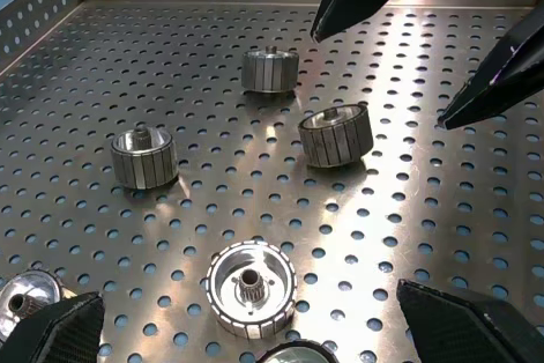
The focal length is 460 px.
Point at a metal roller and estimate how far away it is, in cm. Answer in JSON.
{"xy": [336, 136], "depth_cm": 25.2}
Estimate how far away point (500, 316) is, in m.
0.074
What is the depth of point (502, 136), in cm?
27.4
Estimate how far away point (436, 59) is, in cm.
32.9
